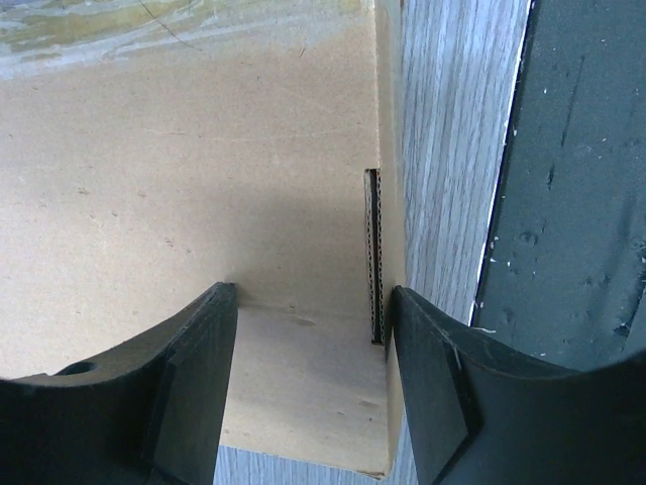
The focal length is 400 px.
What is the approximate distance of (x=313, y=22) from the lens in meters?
0.108

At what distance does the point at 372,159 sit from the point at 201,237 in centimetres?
6.8

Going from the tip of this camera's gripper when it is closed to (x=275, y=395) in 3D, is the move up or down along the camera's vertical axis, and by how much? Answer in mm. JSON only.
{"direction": "down", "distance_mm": 41}

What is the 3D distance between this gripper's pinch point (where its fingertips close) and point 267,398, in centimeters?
4.7

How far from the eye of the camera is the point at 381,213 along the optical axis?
120 mm

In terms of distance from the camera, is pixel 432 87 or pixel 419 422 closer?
pixel 419 422

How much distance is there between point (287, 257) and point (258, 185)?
25 millimetres

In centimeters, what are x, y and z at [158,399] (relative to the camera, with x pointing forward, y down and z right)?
(5.6, 2.2, -2.4)

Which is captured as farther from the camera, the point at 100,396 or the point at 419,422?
the point at 419,422

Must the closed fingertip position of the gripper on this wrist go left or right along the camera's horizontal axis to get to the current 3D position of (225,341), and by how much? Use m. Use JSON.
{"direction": "left", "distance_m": 0.020}

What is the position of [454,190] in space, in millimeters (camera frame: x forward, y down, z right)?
(172, -24, 57)

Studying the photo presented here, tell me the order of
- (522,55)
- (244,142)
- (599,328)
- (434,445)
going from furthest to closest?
(599,328) > (522,55) > (244,142) > (434,445)

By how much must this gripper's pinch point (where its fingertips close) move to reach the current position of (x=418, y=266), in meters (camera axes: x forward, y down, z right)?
(0.038, -0.008, 0.048)

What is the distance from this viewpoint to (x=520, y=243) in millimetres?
171

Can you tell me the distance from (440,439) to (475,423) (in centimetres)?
1.6

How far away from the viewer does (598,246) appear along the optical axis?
161 millimetres

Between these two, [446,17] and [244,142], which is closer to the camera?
[244,142]

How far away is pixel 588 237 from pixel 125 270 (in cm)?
19.0

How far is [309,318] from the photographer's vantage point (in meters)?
0.139

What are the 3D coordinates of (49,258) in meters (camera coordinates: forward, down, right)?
(0.171, 0.006, -0.119)

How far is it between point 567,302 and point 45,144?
0.734ft

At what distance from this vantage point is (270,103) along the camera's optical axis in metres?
0.119

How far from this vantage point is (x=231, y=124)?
12.5 cm

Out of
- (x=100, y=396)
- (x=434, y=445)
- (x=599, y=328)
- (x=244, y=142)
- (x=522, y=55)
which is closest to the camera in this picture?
(x=100, y=396)

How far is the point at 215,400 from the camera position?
8.6cm

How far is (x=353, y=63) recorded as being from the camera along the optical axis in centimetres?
10.8

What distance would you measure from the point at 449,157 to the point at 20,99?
0.170 m
